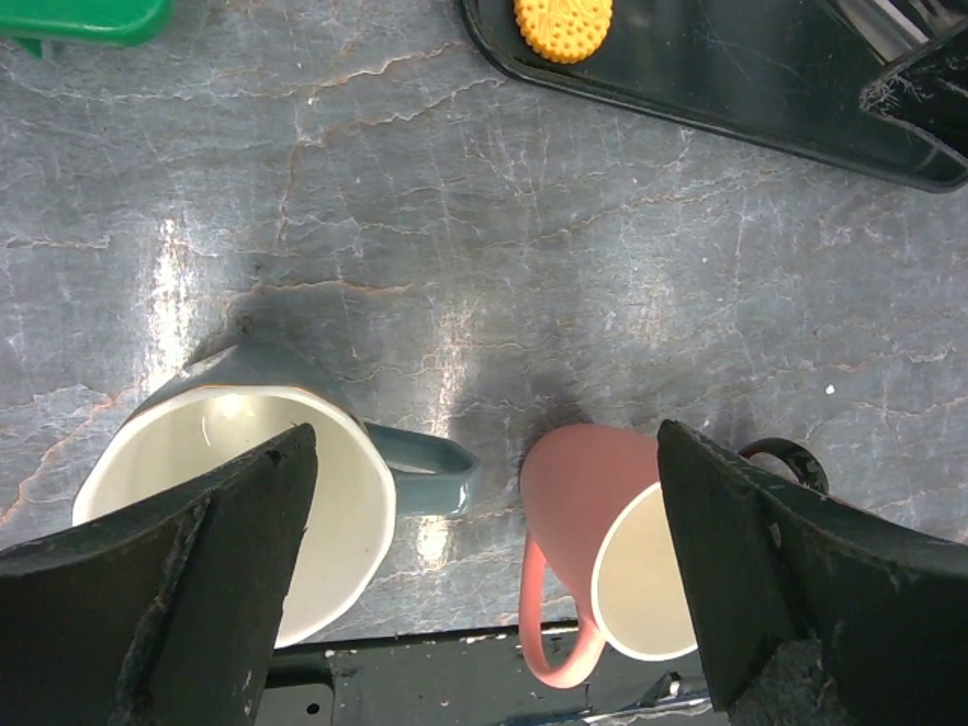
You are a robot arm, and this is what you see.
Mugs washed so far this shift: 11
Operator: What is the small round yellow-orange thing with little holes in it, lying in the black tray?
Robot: It looks like a round cracker or biscuit.
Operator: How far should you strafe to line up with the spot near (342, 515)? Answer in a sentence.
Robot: The TCP must translate sideways to align with the spot near (342, 515), by 48 mm left.
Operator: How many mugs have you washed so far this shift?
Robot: I have washed 11 mugs so far this shift.
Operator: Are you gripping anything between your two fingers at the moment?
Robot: No, nothing is gripped
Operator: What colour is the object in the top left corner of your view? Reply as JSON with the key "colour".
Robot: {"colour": "green"}
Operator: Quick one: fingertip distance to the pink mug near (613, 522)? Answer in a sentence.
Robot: Measured at the fingertips, my distance to the pink mug near (613, 522) is 94 mm.
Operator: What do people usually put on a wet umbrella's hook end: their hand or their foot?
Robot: Their hand
